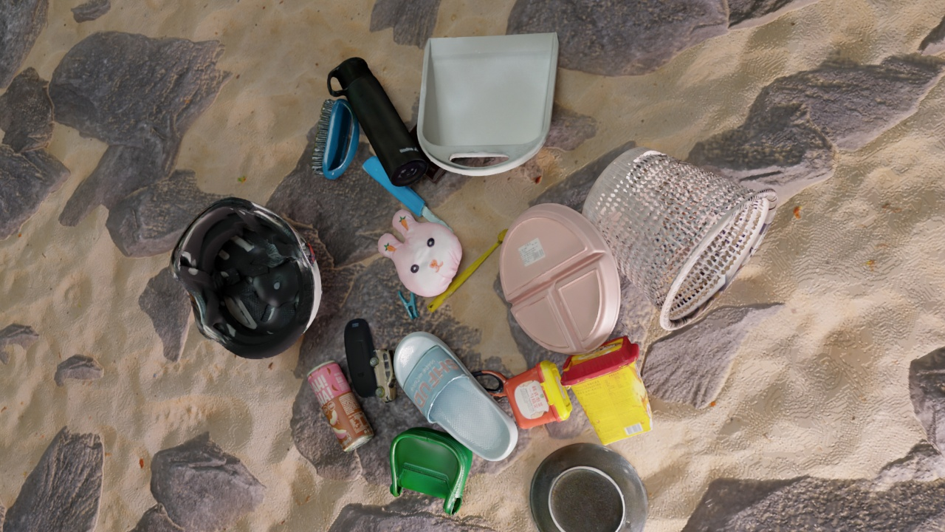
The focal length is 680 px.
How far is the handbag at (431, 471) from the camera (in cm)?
107.3
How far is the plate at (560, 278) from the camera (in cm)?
99.2
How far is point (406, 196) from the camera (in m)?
1.145
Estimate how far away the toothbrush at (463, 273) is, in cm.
111.0
